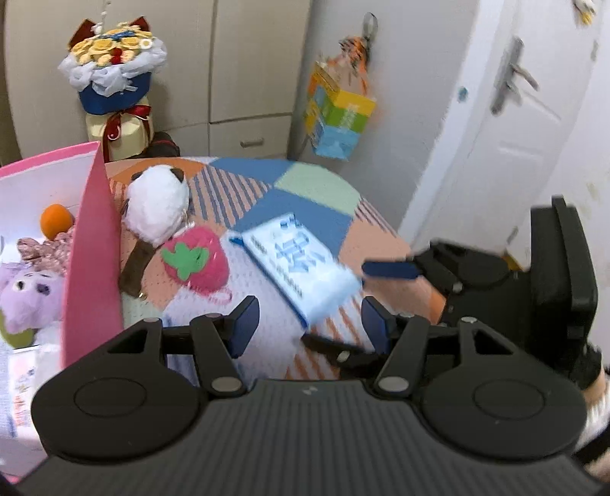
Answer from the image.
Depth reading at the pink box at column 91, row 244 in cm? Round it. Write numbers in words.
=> sixteen centimetres
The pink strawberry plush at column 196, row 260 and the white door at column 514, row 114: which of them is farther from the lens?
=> the white door
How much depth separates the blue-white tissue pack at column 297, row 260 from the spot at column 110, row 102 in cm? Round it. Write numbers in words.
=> twenty centimetres
